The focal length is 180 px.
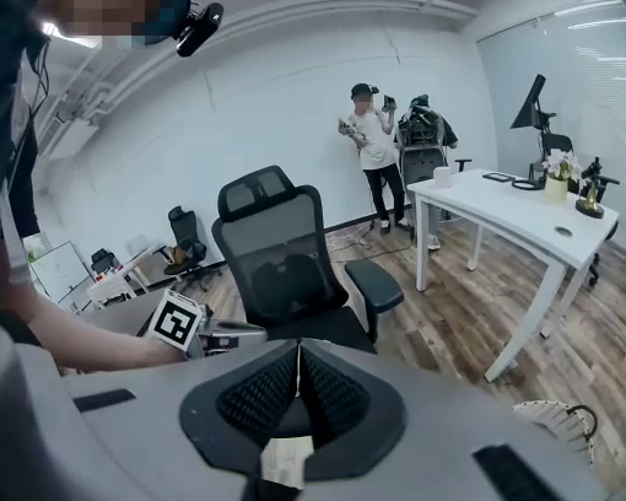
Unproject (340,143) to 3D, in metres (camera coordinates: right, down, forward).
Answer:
(0.361, -1.366, 2.173)

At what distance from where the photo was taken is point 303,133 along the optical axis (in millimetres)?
2088

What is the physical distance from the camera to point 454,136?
1269 mm

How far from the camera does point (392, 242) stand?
6.548ft

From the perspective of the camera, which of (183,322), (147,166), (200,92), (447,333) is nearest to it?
(183,322)

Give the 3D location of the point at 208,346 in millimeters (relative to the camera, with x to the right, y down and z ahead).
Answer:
(-164, 152, 248)

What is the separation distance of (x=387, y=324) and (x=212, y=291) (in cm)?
195.3

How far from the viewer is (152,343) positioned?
217mm

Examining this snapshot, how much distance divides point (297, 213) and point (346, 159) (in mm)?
1844

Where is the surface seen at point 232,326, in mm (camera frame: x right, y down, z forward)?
(-150, 142, 316)

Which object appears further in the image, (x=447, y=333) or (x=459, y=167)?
(x=459, y=167)

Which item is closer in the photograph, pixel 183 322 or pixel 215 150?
pixel 183 322

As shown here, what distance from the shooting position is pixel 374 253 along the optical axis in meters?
1.907

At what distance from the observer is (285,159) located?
2.199m

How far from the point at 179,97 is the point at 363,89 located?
2291 mm

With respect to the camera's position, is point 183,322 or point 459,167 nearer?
point 183,322

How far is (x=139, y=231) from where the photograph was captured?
2286mm

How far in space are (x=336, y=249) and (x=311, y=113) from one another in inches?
67.66

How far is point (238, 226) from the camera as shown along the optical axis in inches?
31.44

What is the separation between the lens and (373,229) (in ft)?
7.942

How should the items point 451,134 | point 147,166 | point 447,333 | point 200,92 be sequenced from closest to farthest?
point 447,333, point 451,134, point 200,92, point 147,166

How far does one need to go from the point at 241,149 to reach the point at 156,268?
220.3 cm

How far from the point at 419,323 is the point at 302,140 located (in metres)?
2.267
